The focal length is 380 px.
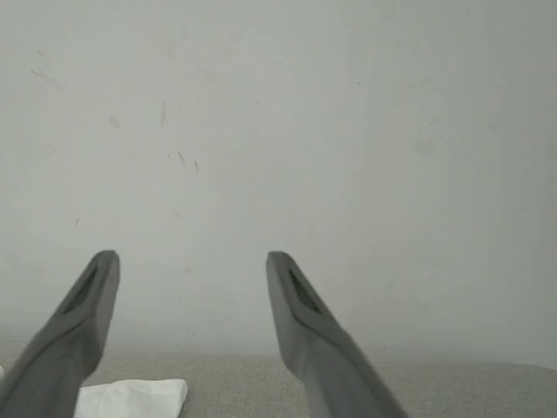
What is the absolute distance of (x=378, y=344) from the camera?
0.575m

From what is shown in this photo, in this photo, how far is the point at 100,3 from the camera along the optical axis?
0.400 metres

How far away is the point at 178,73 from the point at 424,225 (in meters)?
0.346

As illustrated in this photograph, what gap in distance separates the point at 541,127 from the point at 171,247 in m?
0.447

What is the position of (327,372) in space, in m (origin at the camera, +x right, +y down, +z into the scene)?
(0.009, 0.032, 0.077)

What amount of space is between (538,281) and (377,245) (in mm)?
201

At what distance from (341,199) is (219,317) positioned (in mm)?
243

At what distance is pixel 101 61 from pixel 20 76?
111 millimetres

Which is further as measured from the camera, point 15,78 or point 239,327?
point 239,327

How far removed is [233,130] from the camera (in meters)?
0.455

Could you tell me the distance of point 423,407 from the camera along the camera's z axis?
389 mm

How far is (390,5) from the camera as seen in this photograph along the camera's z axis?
41.8 cm

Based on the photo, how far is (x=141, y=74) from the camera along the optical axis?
427 millimetres

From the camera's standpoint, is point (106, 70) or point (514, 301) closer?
point (106, 70)

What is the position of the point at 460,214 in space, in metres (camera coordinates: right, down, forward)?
(0.210, 0.007, 0.502)

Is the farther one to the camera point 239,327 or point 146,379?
point 239,327

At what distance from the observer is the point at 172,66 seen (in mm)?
426

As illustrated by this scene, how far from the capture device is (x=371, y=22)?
1.389 ft

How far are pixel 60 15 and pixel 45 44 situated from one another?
0.125ft

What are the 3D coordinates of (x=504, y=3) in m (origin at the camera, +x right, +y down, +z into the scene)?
(0.219, -0.203, 0.424)

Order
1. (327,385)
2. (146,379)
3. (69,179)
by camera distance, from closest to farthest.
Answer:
(327,385), (146,379), (69,179)

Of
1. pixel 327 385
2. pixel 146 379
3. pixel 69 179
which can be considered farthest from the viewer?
pixel 69 179

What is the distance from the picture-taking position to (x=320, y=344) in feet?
0.271
